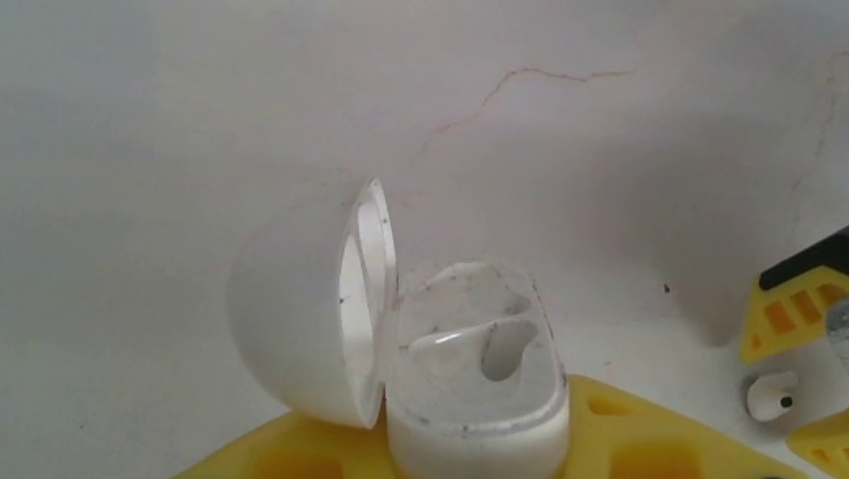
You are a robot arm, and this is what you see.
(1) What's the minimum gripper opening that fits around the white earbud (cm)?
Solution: 1.7 centimeters
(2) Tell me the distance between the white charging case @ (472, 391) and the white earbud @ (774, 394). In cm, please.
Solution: 22.1 centimeters
